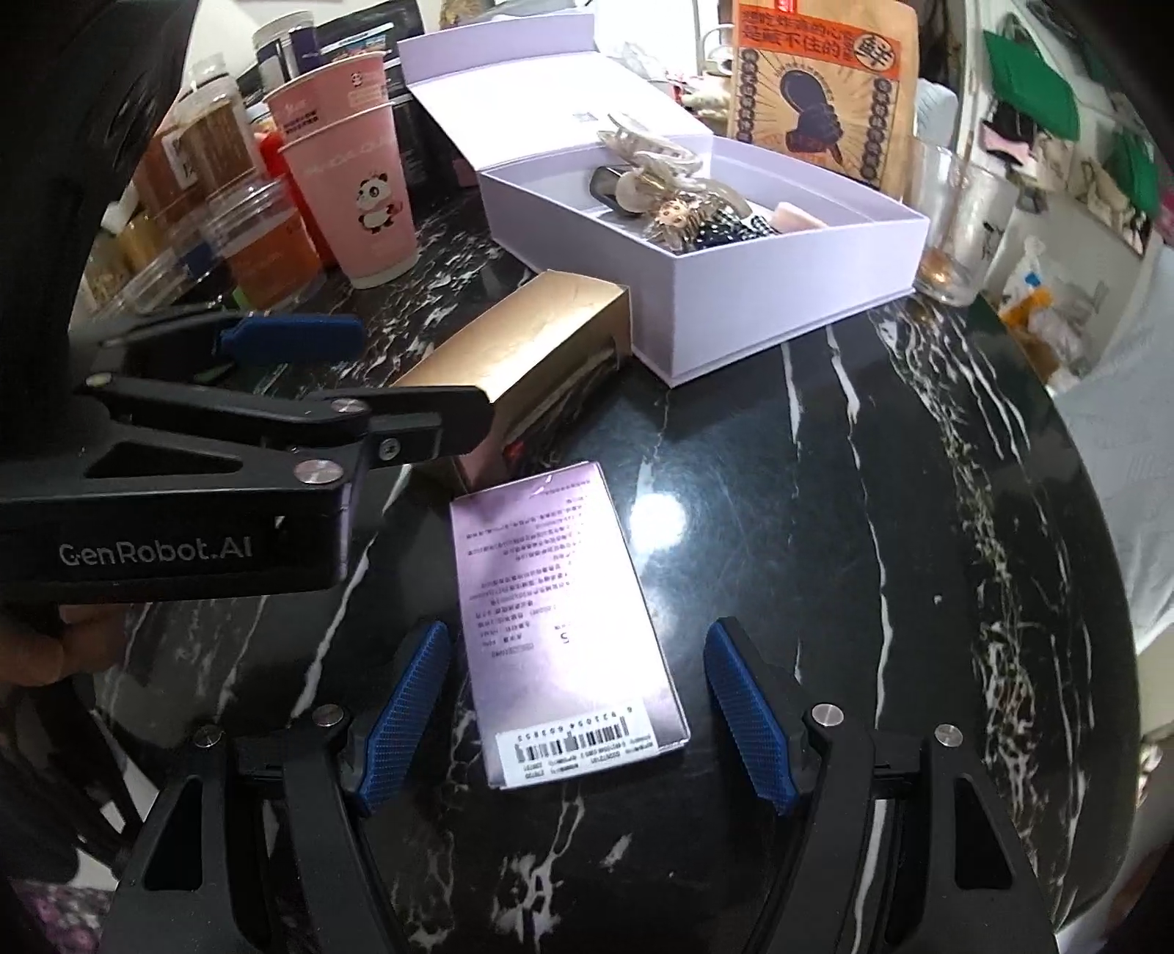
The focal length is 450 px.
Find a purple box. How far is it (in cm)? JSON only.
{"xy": [572, 684], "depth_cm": 10.5}
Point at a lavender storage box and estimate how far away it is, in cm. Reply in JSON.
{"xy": [519, 140], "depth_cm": 26.6}
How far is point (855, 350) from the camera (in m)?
0.190
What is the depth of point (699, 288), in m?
0.151
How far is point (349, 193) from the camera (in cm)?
21.8
